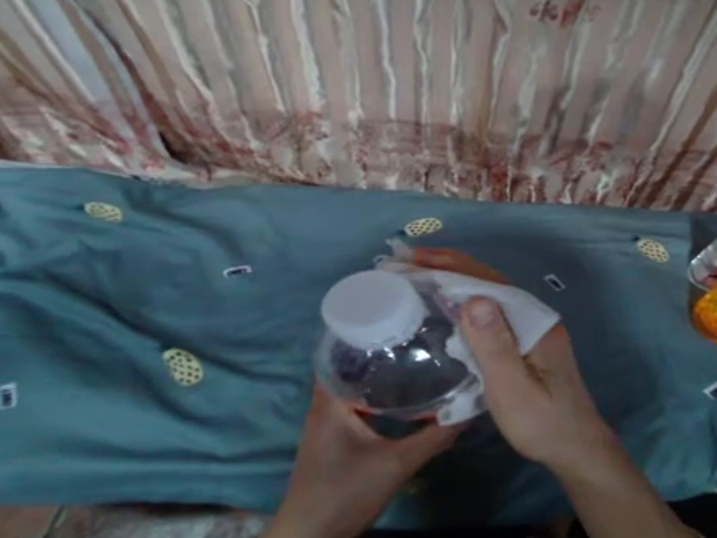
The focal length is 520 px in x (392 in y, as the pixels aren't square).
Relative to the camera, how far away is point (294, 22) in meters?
0.85

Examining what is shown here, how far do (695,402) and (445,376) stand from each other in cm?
27.8

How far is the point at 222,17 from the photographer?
2.772 feet

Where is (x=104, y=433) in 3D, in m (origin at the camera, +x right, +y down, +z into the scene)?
(-0.169, 0.147, 0.441)

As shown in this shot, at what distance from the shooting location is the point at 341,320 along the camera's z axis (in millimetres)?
225

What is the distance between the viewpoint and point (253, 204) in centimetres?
56.7

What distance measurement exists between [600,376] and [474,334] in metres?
0.26

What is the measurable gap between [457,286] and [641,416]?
0.28m

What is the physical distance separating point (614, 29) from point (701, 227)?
52.2 cm

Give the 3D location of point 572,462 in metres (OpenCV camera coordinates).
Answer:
(0.097, 0.113, 0.236)

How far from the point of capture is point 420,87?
898mm

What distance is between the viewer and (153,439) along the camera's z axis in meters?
0.43

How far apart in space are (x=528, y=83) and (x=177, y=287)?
726mm

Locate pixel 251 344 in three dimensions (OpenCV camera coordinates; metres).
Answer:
(-0.081, 0.079, 0.472)

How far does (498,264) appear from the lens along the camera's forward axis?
51.3 centimetres

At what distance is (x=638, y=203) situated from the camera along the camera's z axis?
969 millimetres

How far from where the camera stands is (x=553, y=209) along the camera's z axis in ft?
1.79
